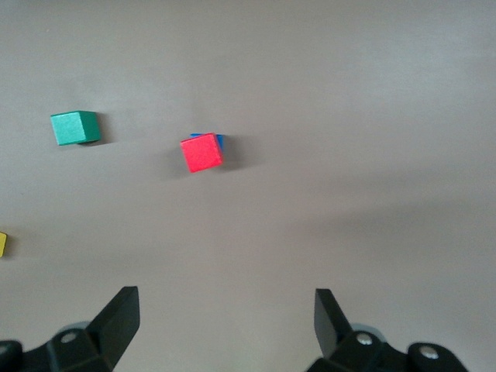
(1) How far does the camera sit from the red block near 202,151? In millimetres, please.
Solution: Roughly 441 millimetres
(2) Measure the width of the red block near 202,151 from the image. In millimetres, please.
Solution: Roughly 55 millimetres
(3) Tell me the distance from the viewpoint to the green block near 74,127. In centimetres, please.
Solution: Roughly 49.5 centimetres
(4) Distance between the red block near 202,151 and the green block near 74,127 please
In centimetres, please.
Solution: Roughly 23.4 centimetres
